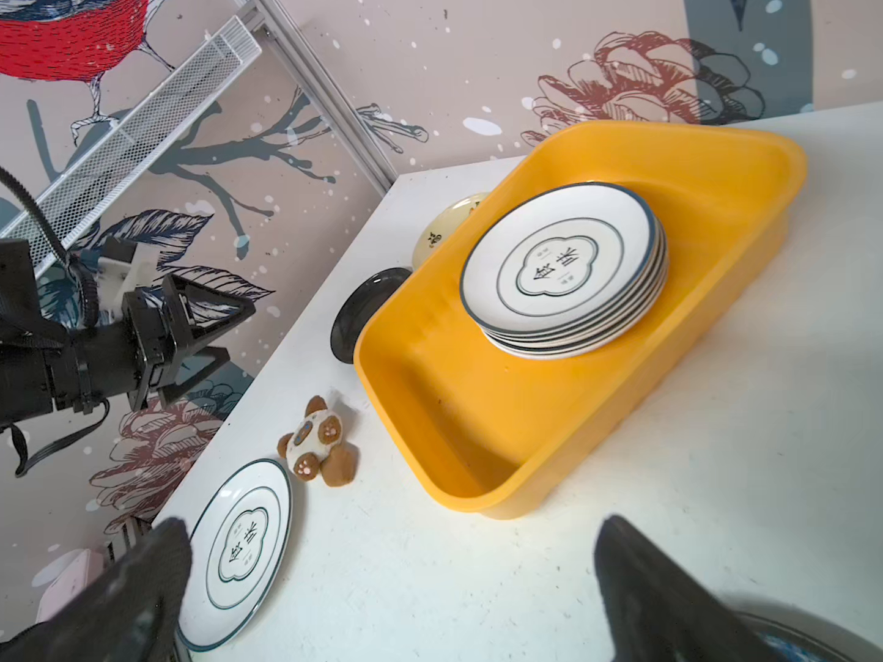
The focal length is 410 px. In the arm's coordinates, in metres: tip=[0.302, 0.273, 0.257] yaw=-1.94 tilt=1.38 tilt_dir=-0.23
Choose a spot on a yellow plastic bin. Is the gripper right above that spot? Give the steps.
Yellow plastic bin: at (476, 423)
Where the gripper would land: below the picture
Offset right in the picture: about -0.064 m
Offset up in the picture: about 0.185 m
Picture right, in the arm's axes = (cos(yaw), sin(yaw)) = (cos(-1.94), sin(-1.94)) = (-0.361, -0.933)
Picture up, in the arm's axes = (-sin(yaw), cos(yaw)) = (0.933, -0.361)
Move = offset right * picture right + offset up * picture up = -0.064 * (-0.361, -0.933) + 0.185 * (0.933, -0.361) = (0.196, -0.007) m
New position = tip + move = (0.302, 0.273) + (0.196, -0.007) = (0.498, 0.266) m
Length of the move = sqrt(0.196^2 + (-0.007)^2) = 0.196 m
Lined up (within 0.02 m)? 0.196 >= 0.02, so no
